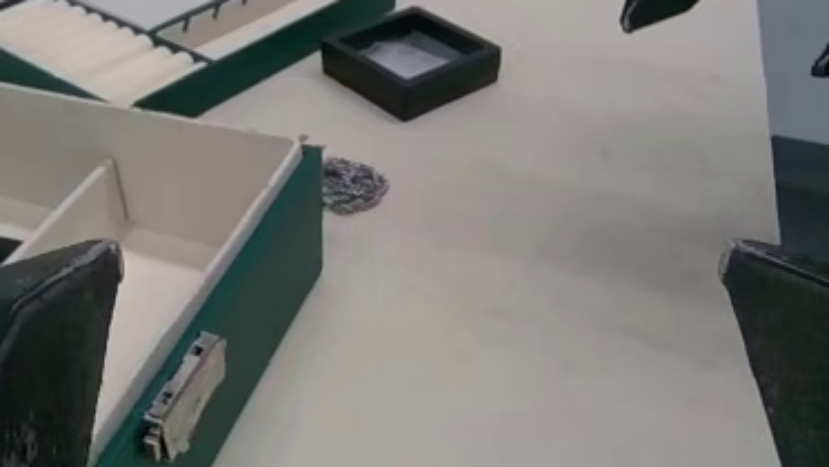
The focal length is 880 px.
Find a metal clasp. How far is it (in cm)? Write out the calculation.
Position in the image: (172, 419)
Edge pixels: (153, 457), (215, 336)
Apparent span = √((215 − 153)² + (457 − 336)²) = 136 px
True span ≈ 3.4 cm
Distance = focal length × true span / apparent span = 880 × 3.4 / 136 = 22.0 cm
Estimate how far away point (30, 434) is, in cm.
7.3
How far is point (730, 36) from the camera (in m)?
0.495
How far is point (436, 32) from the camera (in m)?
0.487
